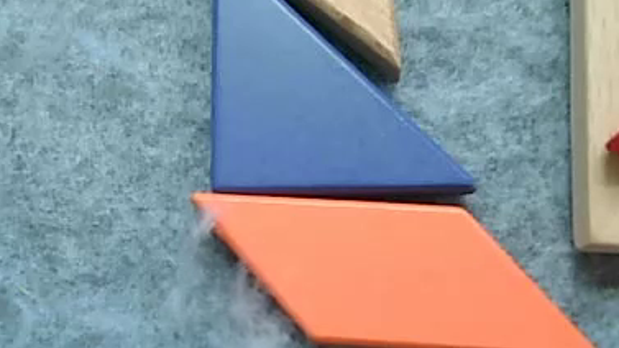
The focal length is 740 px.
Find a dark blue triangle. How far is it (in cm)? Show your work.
Location: (301, 122)
Opposite edges: (230, 191), (350, 62)
Size in pixels = sqrt((350 - 230)**2 + (191 - 62)**2) = 176 px
True size ~ 3.1 cm
Depth = focal length * true size / size in pixels = 740 * 3.1 / 176 = 13.0 cm
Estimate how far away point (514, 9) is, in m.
0.140
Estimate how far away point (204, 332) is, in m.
0.135
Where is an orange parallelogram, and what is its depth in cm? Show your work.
Location: (366, 273)
Opposite edges: (391, 346), (400, 204)
Size in pixels = sqrt((400 - 391)**2 + (346 - 204)**2) = 142 px
True size ~ 2.4 cm
Depth = focal length * true size / size in pixels = 740 * 2.4 / 142 = 12.5 cm
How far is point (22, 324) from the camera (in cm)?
13.7
